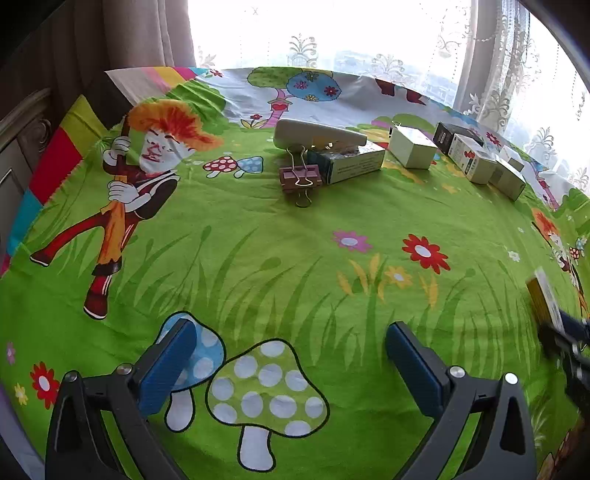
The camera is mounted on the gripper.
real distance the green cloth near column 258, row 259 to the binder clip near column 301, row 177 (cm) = 7
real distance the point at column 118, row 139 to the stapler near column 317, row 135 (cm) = 22
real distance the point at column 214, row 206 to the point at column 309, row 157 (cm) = 9
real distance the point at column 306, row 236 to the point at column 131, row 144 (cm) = 22
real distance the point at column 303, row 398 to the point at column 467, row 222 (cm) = 21
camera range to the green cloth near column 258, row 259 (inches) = 6
